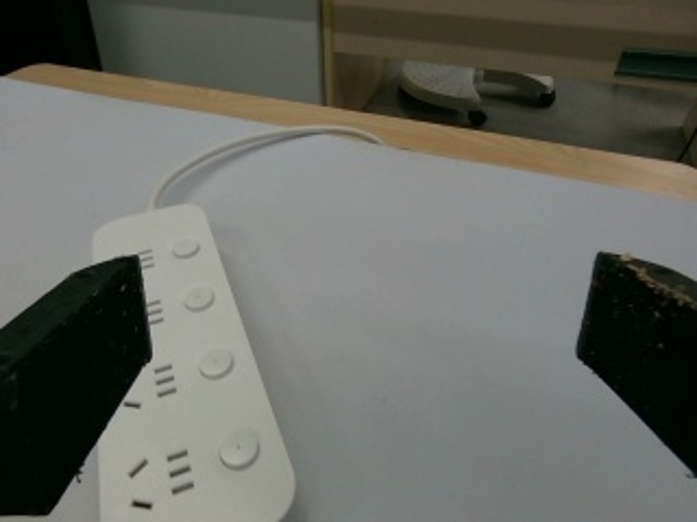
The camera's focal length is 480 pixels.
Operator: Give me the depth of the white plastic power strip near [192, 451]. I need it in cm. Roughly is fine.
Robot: About 18cm.
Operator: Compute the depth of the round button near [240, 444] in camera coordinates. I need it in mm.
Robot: About 176mm.
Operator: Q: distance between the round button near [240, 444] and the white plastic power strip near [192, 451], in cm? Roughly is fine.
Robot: About 2cm.
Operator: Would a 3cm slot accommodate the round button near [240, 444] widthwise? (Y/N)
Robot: Y.
